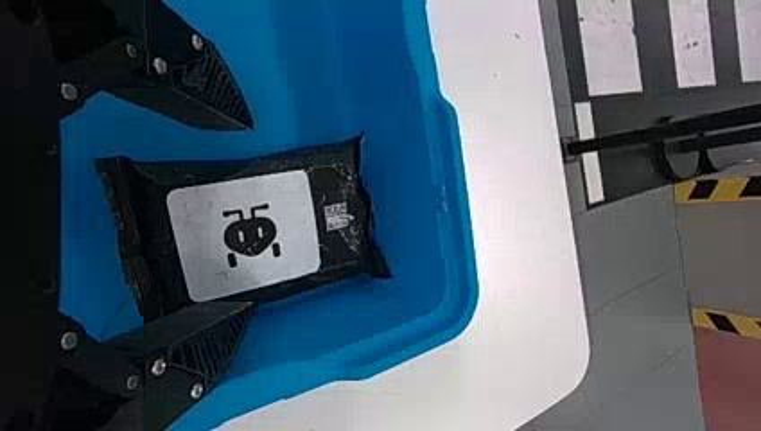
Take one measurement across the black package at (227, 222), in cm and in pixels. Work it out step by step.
Actual span: about 12.1 cm
Edge pixels: (120, 240), (368, 200)
Span in pixels = sqrt((368 - 120)^2 + (240 - 200)^2) = 251 px
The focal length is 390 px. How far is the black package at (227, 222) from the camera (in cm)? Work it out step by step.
Depth = focal length * actual span / span in pixels = 390 * 12.1 / 251 = 18.8 cm
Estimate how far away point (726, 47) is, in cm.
224.1
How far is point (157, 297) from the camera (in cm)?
17.9
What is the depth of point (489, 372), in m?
0.31
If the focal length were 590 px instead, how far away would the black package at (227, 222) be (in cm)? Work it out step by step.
Depth = focal length * actual span / span in pixels = 590 * 12.1 / 251 = 28.4 cm
